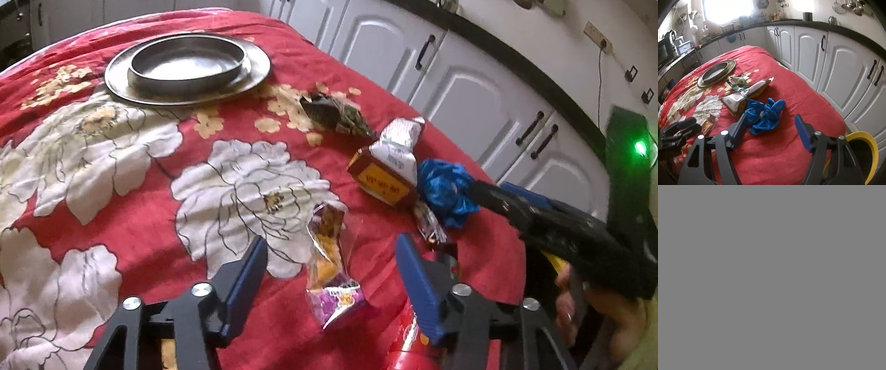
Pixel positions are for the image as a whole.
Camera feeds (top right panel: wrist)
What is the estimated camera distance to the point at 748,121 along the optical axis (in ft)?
0.48

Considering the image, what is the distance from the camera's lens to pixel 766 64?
0.979ft

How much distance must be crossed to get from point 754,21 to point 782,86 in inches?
79.38

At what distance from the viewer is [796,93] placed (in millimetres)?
195

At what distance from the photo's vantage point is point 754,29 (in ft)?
3.96

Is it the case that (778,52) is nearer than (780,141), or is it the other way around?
(780,141)

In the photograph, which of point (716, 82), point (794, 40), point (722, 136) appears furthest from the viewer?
point (794, 40)

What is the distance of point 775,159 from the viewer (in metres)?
0.11

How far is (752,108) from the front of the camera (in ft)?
0.51

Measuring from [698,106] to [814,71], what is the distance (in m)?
0.86

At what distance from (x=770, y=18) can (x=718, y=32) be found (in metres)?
1.18

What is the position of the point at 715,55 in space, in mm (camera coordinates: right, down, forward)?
(-974, -662, 1203)

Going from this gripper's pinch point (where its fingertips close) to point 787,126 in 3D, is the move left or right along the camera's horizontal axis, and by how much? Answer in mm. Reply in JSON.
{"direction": "right", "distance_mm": 28}

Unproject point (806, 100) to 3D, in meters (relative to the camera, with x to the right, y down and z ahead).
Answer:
(0.077, 0.015, 0.179)

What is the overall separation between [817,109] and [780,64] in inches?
8.80

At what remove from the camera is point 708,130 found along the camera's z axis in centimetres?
14.9

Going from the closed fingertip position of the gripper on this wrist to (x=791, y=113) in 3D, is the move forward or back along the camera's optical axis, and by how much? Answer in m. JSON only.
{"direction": "forward", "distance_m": 0.034}

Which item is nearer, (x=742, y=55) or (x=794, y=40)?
(x=742, y=55)

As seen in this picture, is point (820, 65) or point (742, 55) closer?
point (742, 55)

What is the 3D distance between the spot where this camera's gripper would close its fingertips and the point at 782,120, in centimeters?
3.6

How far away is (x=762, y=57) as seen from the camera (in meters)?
0.35

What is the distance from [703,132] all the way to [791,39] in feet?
3.38

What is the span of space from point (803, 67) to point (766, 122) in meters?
0.87

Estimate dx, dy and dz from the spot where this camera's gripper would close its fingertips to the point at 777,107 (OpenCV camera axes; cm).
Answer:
(1.0, -1.2, 2.5)

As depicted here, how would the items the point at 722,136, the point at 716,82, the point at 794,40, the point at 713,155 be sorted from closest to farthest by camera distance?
the point at 722,136, the point at 713,155, the point at 716,82, the point at 794,40

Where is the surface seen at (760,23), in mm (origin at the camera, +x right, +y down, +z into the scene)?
(-244, -1503, 1424)

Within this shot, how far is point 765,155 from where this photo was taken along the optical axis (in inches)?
4.57
